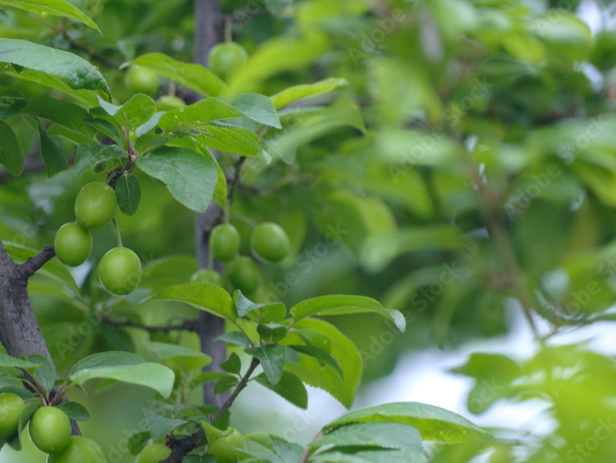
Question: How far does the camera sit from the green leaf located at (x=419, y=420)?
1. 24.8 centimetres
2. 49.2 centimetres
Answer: 2

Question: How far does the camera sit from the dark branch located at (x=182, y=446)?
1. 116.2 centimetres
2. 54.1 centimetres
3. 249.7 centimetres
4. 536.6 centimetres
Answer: 2

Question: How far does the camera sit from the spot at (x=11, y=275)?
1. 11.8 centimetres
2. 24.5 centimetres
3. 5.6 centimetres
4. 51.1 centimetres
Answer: 4

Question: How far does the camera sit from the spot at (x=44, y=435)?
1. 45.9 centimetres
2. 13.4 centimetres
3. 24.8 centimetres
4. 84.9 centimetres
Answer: 1

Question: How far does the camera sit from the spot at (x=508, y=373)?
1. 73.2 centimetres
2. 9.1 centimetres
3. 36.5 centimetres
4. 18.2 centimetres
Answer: 1

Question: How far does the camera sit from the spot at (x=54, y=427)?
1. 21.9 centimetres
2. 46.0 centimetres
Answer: 2

